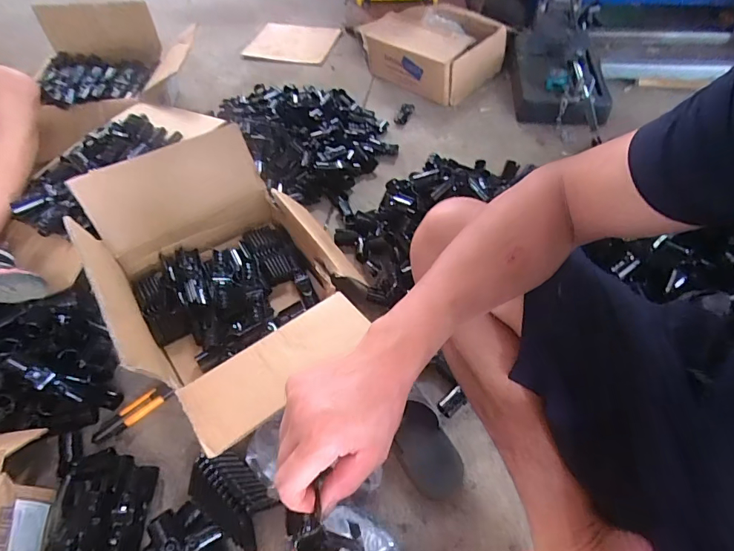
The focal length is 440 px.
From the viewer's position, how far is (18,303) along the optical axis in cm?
84.1

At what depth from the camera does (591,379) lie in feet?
1.470

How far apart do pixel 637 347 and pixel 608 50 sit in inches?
63.93

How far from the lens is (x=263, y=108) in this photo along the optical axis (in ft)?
4.072

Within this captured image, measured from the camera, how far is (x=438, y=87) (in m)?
1.310

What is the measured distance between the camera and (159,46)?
146.8 centimetres

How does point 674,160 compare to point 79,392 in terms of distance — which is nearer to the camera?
point 674,160

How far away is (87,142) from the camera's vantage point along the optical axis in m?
1.049

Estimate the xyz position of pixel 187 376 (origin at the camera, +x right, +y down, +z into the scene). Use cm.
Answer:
(-31.5, 17.7, 79.2)

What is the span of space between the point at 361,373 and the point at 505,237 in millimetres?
175

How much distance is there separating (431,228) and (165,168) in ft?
1.764

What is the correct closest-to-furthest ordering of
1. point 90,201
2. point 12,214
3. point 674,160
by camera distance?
point 674,160 < point 90,201 < point 12,214

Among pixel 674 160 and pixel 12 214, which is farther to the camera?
pixel 12 214

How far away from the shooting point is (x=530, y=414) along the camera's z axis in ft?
1.504

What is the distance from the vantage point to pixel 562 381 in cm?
45.6

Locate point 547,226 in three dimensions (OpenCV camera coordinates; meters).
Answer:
(0.166, -0.046, 0.395)

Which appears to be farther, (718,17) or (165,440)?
(718,17)

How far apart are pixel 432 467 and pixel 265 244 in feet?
1.735

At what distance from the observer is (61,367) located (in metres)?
0.798

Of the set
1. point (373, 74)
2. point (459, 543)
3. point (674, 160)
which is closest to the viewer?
point (674, 160)

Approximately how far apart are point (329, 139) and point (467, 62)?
1.572ft

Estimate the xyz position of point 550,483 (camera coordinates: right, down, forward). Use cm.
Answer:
(19.2, 21.6, 45.1)

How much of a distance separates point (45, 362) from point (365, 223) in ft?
2.140
